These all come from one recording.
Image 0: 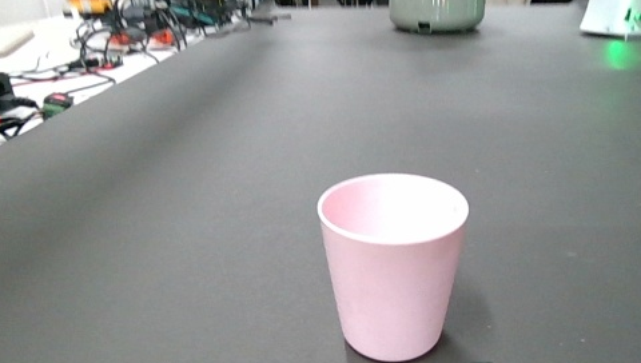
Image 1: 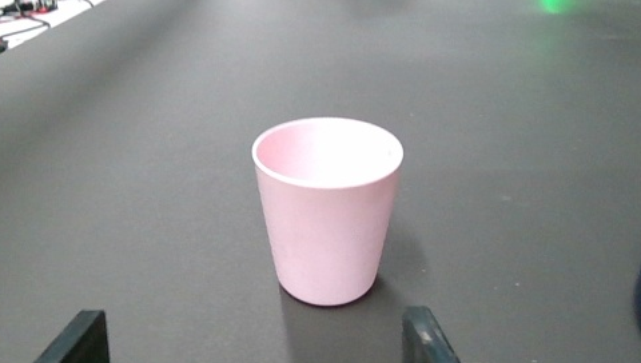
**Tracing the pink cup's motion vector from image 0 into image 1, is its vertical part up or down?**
Up

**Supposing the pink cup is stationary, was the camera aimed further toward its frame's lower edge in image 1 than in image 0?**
Yes

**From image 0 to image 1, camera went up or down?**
Down

